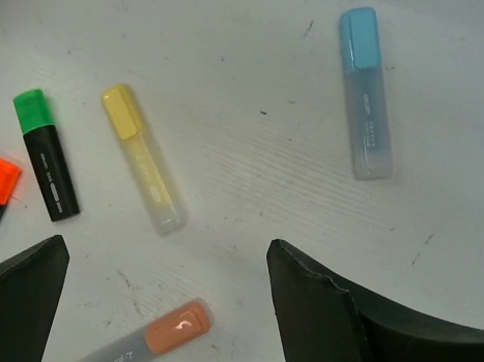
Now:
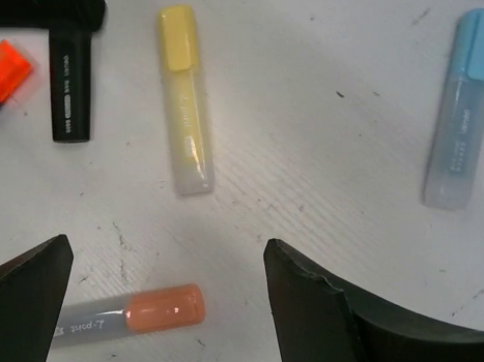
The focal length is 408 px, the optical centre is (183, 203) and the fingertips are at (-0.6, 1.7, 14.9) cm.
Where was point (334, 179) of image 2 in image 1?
[280, 182]
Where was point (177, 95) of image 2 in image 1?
[134, 157]
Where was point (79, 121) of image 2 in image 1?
[67, 200]
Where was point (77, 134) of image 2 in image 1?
[68, 211]
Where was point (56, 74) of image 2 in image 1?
[39, 170]
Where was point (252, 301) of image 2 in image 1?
[245, 301]
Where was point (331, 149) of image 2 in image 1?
[270, 159]
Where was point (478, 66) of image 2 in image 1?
[362, 57]
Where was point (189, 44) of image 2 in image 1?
[130, 115]
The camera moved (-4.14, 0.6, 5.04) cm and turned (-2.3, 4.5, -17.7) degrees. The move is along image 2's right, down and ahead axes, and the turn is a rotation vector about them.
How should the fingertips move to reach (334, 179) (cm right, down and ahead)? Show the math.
Same point in image 1: (280, 182)
Lens distortion: small
Without the rotation = (280, 182) rotated by (2.3, -4.5, 17.7) degrees = (252, 191)
Parallax in x = 252 - 334 = -82 px
Pixels from centre = 252 - 183 = 69 px
Depth = (focal length * move right - pixels from centre * move ahead) / parallax = (408 * (-4.14) - 69 * 5.04) / (-82) = (-1689.12 - 347.76) / (-82) = -2036.88 / (-82) = 24.8 cm
Right of the camera = (x - centre x) * depth / focal length = (334 - 183) * 24.8 / 408 = 9.2 cm
Down from the camera = (y - centre y) * depth / focal length = (179 - 203) * 24.8 / 408 = -1.5 cm
From the fingertips = (right, down, depth) - fingertips = (9.2, -1.5, 24.8) - (-0.6, 1.7, 14.9) = (9.8, -3.2, 9.9) cm
Would the fingertips close on that exact spot? no
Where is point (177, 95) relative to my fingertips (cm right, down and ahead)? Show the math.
Same point in image 1: (134, 157)
Lens distortion: small
Without the rotation = (134, 157) rotated by (2.3, -4.5, 17.7) degrees = (120, 122)
Parallax in x = 120 - 177 = -57 px
Pixels from centre = 120 - 183 = -63 px
Depth = (focal length * move right - pixels from centre * move ahead) / parallax = (408 * (-4.14) - (-63) * 5.04) / (-57) = (-1689.12 - (-317.52)) / (-57) = -1371.6 / (-57) = 24.1 cm
Right of the camera = (x - centre x) * depth / focal length = (177 - 183) * 24.1 / 408 = -0.4 cm
Down from the camera = (y - centre y) * depth / focal length = (95 - 203) * 24.1 / 408 = -6.4 cm
From the fingertips = (right, down, depth) - fingertips = (-0.4, -6.4, 24.1) - (-0.6, 1.7, 14.9) = (0.2, -8.1, 9.2) cm
Would the fingertips close on that exact spot? no
